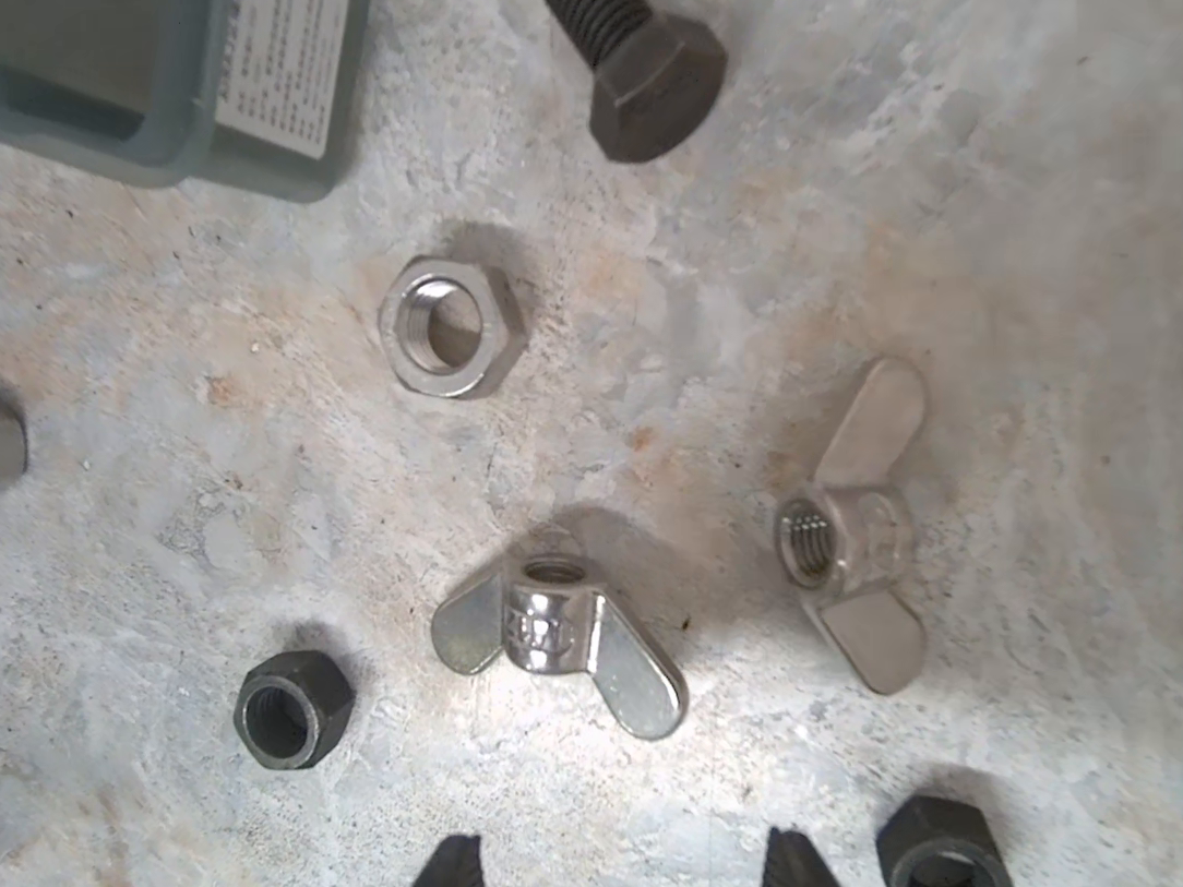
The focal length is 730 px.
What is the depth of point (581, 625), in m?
0.134
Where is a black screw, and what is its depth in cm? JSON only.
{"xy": [653, 59], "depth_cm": 11.2}
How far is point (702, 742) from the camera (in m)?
0.148
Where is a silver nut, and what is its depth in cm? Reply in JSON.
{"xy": [450, 359], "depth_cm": 14.8}
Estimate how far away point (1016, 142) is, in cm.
12.2
